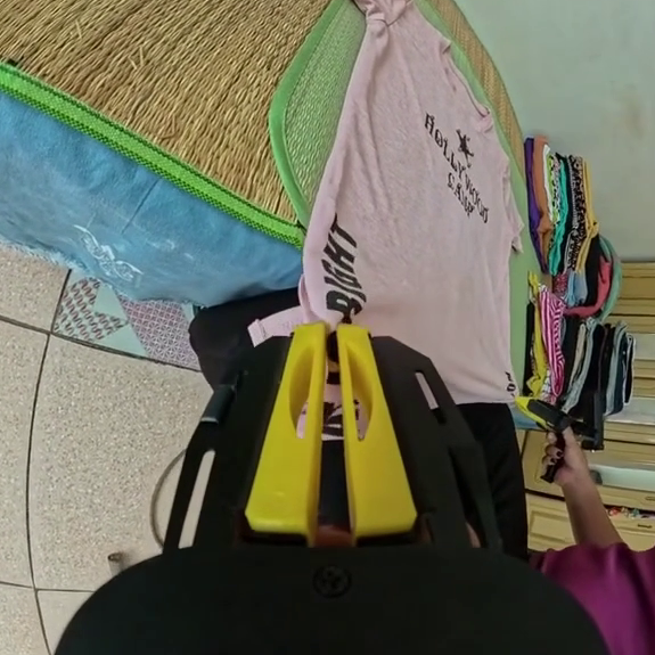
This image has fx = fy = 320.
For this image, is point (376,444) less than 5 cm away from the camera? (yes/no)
no
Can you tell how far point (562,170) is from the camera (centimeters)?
102.7 cm
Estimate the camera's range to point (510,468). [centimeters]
59.3 cm
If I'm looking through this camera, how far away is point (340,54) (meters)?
0.311 m
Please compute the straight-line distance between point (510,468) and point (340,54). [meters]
0.807 m
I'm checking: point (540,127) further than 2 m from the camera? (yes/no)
no
